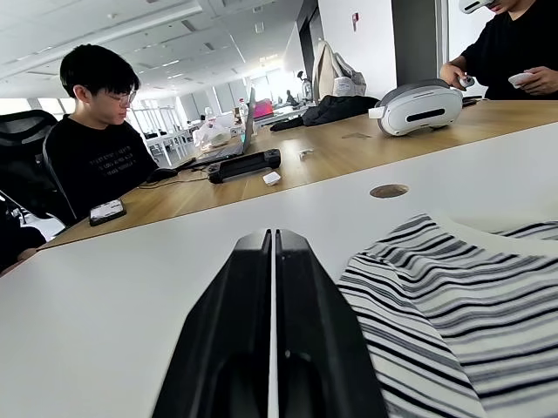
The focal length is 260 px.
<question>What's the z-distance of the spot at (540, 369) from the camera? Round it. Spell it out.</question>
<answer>thirteen centimetres</answer>
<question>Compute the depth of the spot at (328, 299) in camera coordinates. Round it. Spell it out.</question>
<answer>six centimetres</answer>
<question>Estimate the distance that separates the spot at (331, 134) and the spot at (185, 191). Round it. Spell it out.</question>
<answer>fifty-seven centimetres</answer>
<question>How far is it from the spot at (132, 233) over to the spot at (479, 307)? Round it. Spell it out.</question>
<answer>fifty centimetres</answer>
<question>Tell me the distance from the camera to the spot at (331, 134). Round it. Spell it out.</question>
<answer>ninety-six centimetres</answer>
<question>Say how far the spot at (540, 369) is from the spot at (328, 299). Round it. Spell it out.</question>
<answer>fourteen centimetres</answer>
